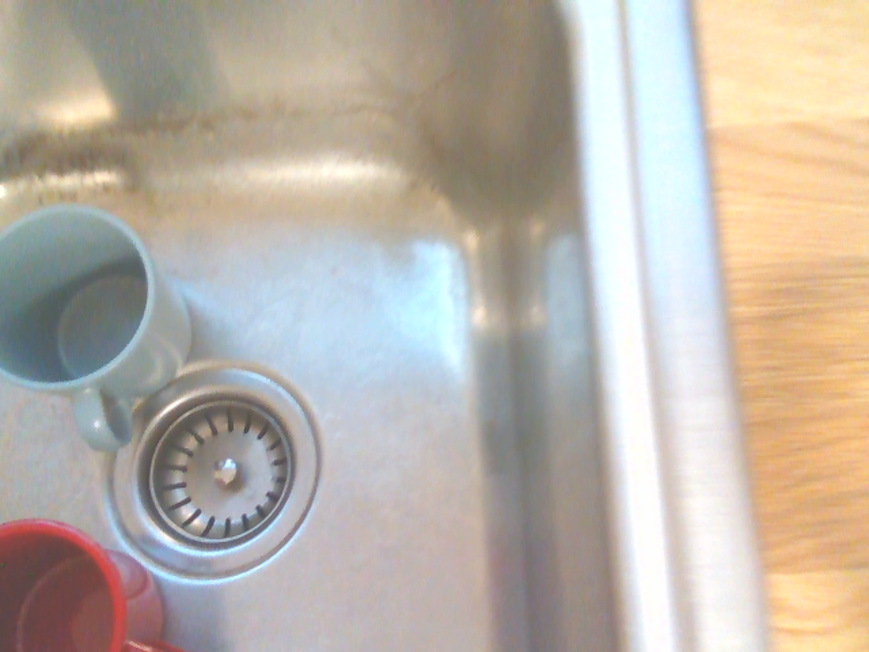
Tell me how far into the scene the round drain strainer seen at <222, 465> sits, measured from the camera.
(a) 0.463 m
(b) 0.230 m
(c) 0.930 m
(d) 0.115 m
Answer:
a
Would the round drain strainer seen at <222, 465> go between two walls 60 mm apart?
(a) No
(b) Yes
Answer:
a
